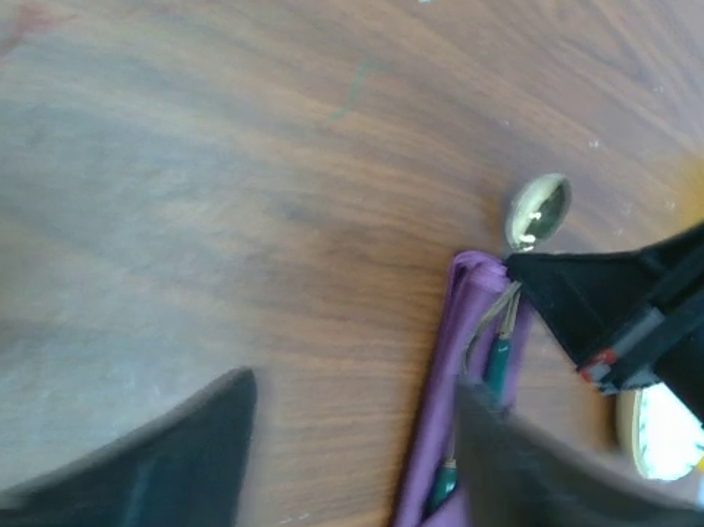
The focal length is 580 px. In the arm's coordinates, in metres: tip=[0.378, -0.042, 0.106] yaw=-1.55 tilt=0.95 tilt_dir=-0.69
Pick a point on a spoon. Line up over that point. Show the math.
Spoon: pixel (537, 213)
Spot straight below the gripper: (189, 321)
Gap right in the picture ≈ 0.210 m
Gap up in the picture ≈ 0.036 m
Picture right, in the arm's axes = (cos(yaw), sin(yaw)) = (cos(-1.55), sin(-1.55)) = (0.021, -1.000)
Picture up, in the arm's axes = (-sin(yaw), cos(yaw)) = (1.000, 0.021)
Move = gap right × picture right + gap up × picture up = 0.210 × (0.021, -1.000) + 0.036 × (1.000, 0.021) = (0.040, -0.209) m
New position = tip + move = (0.378, -0.042) + (0.040, -0.209) = (0.418, -0.251) m
Length of the move = √(0.040² + (-0.209)²) = 0.213 m
Lined up before moving (within 0.02 m)? 0.213 ≥ 0.02, so no
